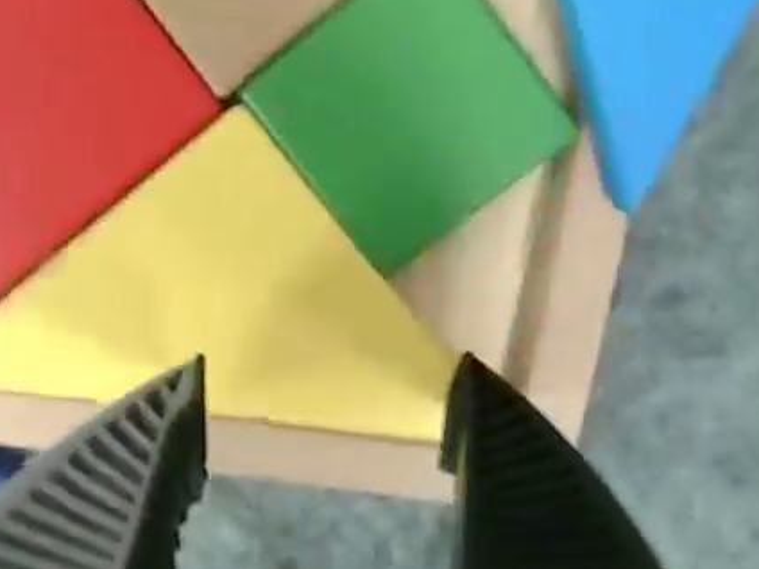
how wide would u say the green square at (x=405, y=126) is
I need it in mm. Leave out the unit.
37

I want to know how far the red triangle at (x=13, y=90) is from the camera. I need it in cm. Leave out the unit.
12.4

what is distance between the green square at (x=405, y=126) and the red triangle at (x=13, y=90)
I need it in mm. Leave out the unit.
60

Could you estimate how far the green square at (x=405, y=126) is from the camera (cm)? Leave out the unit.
12.2

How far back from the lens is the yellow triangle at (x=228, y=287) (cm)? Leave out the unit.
13.1

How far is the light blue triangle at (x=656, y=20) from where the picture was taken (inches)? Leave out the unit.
4.3

